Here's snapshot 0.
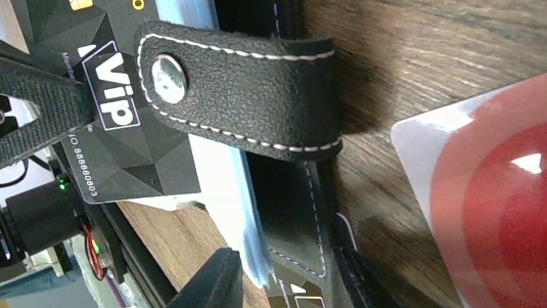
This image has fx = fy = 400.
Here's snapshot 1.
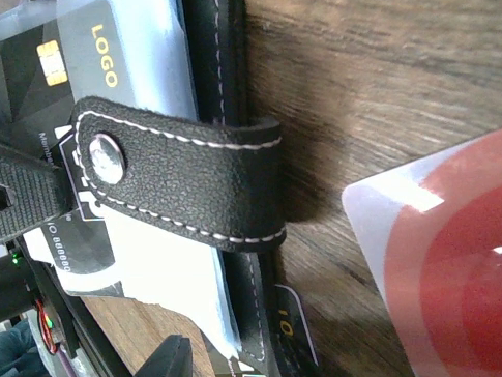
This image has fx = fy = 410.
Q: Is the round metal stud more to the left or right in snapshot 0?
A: Left
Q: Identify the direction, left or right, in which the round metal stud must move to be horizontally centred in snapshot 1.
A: Right
